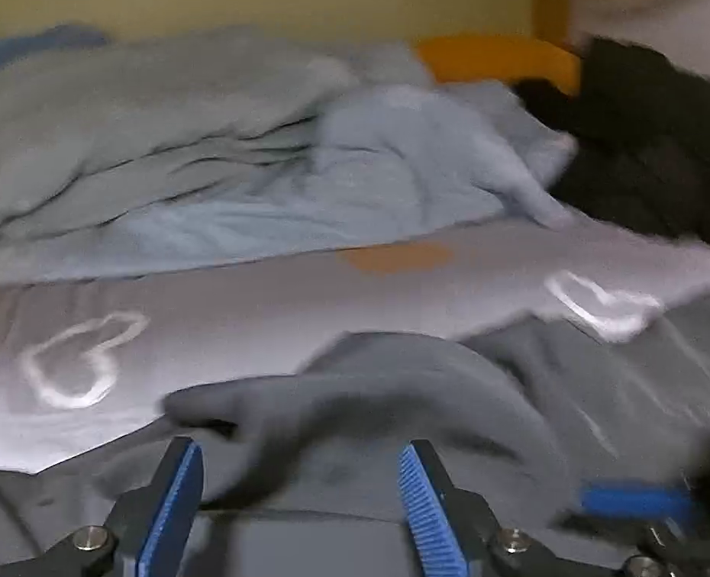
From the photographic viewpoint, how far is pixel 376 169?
1.859ft

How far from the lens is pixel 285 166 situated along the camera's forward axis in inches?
26.61

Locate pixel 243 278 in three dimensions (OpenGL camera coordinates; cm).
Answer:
(-10.9, 1.0, -45.4)

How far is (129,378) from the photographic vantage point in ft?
1.027

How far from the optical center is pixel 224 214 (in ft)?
1.622

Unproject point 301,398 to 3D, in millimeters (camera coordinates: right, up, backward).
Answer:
(-18, -38, -160)

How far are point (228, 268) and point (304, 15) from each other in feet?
2.408

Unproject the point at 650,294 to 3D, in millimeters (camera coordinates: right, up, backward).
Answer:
(320, 0, -433)

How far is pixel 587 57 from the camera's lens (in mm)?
656

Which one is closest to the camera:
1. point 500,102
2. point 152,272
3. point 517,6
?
point 152,272

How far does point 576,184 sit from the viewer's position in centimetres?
66.4

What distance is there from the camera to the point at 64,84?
54.0cm

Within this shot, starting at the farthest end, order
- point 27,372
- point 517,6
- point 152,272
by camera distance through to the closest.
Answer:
point 517,6 → point 152,272 → point 27,372

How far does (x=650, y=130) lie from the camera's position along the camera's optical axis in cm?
56.6

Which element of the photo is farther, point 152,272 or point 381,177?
point 381,177

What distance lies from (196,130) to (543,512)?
60.9 cm

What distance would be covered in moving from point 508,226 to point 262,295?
1.172 feet

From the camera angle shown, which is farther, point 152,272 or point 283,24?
point 283,24

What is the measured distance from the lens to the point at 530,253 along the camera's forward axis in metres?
0.522

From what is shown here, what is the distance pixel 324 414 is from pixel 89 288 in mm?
385

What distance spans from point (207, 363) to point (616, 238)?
1.819ft

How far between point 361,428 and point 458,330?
0.737ft

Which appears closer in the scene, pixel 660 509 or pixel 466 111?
pixel 660 509
